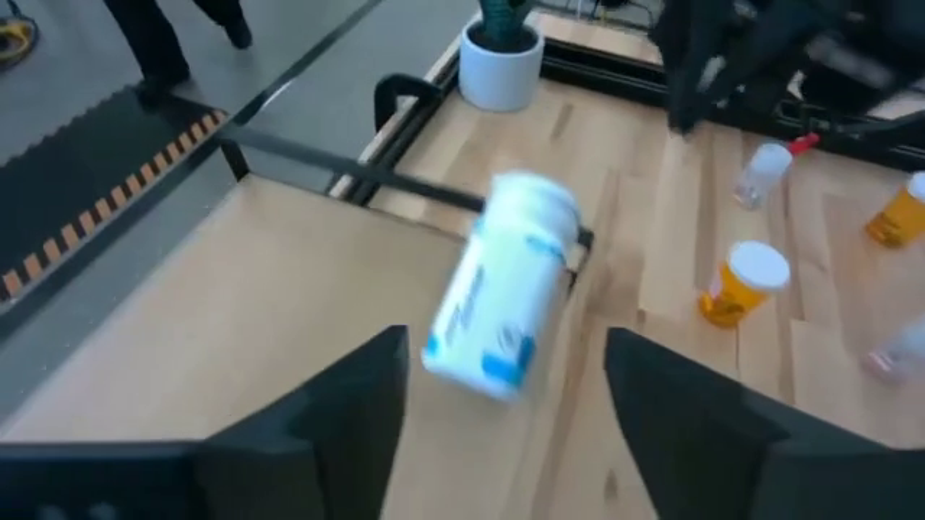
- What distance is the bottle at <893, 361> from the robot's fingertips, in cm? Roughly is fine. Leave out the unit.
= 43
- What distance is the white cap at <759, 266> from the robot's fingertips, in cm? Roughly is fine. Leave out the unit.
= 33
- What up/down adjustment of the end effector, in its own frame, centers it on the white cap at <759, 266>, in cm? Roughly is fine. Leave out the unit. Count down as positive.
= 7
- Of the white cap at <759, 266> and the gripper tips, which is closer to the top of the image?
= the white cap at <759, 266>
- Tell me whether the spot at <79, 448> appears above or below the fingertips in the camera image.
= below
